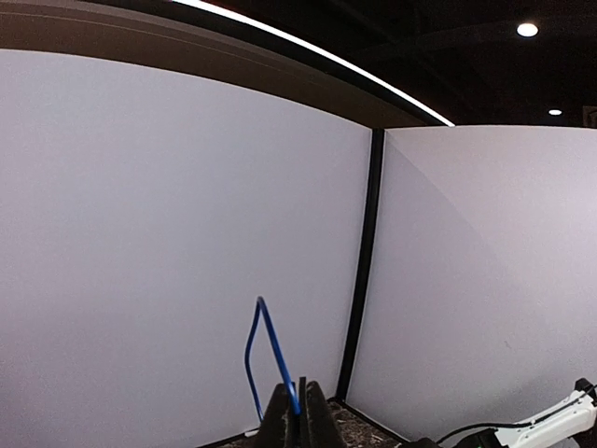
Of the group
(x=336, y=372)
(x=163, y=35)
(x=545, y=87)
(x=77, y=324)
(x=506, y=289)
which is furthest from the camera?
(x=545, y=87)

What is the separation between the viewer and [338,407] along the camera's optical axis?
3.182 ft

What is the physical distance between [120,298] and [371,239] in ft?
2.46

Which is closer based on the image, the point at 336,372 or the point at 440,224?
the point at 440,224

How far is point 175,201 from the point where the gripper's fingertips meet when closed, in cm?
58.9

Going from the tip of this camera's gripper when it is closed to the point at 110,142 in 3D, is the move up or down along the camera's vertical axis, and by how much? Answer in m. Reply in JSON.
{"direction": "up", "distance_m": 0.208}

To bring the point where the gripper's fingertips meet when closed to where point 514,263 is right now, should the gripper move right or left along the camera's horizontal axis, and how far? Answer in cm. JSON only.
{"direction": "right", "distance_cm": 54.2}

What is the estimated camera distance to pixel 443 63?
2.87 meters

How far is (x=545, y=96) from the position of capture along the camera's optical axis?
8.857 feet

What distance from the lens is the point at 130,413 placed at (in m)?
0.60

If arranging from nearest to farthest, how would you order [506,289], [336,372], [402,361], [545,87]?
1. [506,289]
2. [402,361]
3. [336,372]
4. [545,87]

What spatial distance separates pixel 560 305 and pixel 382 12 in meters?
2.81

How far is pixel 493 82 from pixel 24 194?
4064 millimetres

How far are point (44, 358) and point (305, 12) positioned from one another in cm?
315.4

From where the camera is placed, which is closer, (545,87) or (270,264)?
(270,264)

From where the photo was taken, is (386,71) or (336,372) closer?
(336,372)

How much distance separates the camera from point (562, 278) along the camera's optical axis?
1.777 feet

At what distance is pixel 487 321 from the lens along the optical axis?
693mm

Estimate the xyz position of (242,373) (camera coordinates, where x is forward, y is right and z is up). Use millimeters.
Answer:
(793, -129, -399)

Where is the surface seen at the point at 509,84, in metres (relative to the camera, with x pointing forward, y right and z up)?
(2.808, 2.491, 1.600)

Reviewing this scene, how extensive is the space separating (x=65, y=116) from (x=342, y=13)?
2919 mm

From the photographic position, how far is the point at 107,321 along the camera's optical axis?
1.839 ft

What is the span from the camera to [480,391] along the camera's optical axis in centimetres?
68.0

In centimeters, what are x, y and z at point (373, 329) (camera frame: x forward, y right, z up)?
(99.7, 27.4, -34.5)

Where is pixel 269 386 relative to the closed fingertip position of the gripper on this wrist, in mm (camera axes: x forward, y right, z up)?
(765, -66, -419)

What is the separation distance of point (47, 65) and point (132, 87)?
180 mm

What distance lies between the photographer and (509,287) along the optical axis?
651 mm
